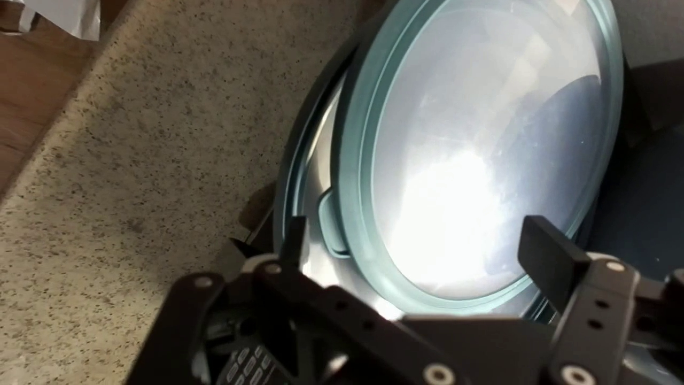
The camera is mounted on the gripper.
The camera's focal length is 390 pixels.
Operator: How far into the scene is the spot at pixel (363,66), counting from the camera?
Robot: 7.5 inches, roughly.
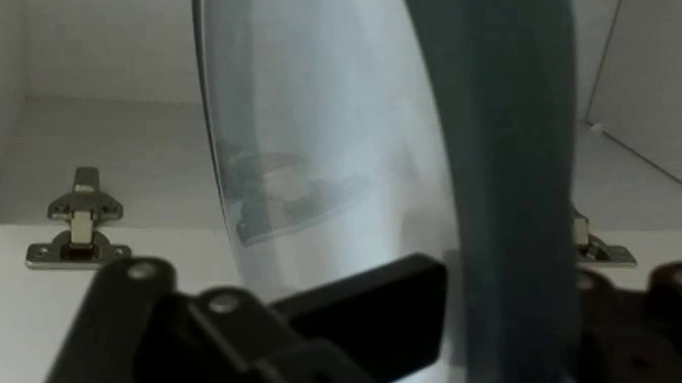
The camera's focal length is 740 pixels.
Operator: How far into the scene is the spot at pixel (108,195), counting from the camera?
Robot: 20.3 inches, roughly.
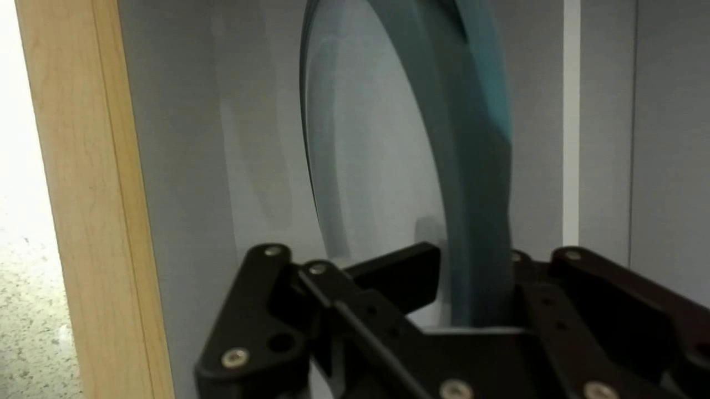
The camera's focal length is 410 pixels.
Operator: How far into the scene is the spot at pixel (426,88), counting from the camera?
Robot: 4.1 inches, roughly.
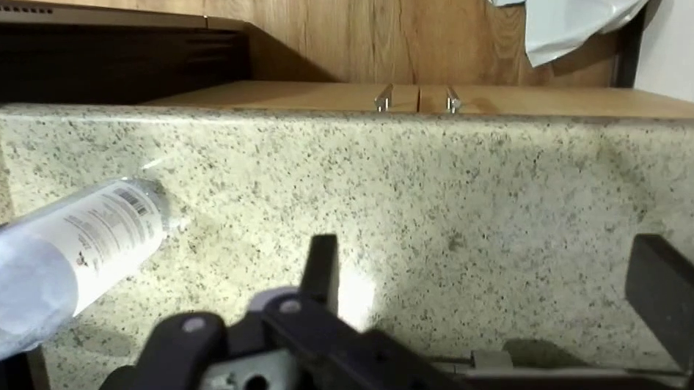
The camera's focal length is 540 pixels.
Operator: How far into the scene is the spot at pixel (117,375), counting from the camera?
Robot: 21.4 inches, roughly.
